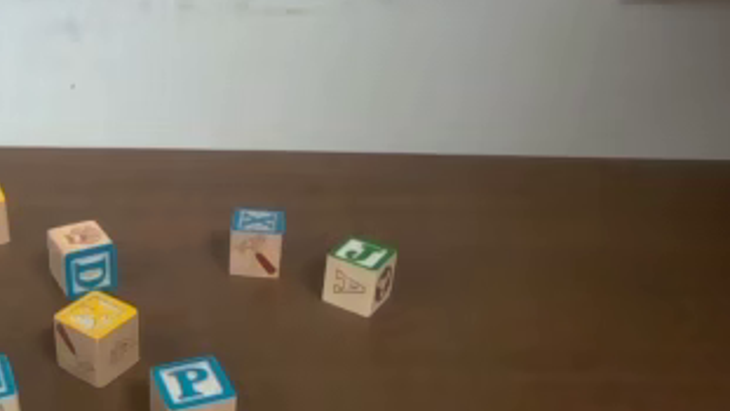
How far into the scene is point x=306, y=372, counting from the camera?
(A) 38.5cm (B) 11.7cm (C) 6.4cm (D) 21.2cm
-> A
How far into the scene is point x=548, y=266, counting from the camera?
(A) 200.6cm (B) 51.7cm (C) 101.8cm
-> B
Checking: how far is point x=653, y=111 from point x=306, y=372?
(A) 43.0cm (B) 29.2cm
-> A
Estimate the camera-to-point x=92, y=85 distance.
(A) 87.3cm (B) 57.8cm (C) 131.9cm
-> B
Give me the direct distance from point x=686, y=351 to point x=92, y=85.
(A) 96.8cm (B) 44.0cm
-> B
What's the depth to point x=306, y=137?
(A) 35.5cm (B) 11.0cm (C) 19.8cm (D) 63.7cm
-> D
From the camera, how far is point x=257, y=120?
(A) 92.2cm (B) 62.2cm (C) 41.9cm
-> B
